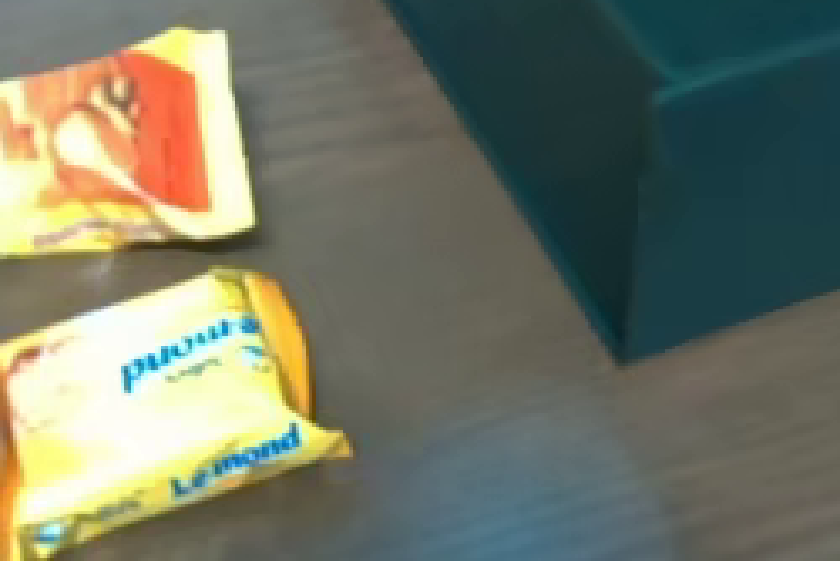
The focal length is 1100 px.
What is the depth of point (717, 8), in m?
0.34
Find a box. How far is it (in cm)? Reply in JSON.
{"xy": [808, 55], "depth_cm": 20.3}
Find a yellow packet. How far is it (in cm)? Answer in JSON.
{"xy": [75, 159], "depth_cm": 28.0}
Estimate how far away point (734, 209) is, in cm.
23.1
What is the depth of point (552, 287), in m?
0.28
